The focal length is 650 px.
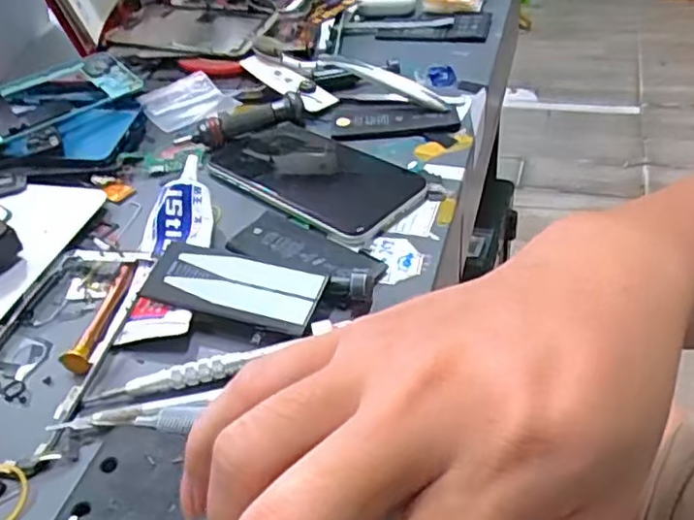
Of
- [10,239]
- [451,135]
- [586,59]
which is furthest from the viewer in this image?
[586,59]

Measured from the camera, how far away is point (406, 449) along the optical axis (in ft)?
0.499

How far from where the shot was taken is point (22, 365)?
0.329 meters

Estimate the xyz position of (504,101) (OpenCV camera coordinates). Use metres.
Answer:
(0.531, -0.534, 2.205)

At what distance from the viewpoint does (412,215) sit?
40.6 centimetres

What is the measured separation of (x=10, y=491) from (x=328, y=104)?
358 millimetres

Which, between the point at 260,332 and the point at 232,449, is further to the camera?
the point at 260,332

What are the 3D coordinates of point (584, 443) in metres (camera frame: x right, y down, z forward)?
(0.055, 0.042, 0.150)

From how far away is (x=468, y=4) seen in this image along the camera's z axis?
2.185 feet

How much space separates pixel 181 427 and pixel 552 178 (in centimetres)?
162.0

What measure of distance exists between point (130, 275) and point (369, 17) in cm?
43.5

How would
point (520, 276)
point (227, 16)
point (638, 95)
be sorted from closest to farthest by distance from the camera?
point (520, 276), point (227, 16), point (638, 95)

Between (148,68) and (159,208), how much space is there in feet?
0.854

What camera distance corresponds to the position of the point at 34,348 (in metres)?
0.341

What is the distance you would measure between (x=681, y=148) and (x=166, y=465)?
6.049 feet

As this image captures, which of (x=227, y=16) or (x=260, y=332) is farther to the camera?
(x=227, y=16)

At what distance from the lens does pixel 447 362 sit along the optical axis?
16.1cm

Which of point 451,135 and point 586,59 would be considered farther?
point 586,59

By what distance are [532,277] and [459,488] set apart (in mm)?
74

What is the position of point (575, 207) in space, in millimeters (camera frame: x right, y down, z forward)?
(584, -135, 1674)

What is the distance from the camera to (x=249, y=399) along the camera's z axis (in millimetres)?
181

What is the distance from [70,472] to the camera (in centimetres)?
27.9

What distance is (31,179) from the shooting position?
1.505ft
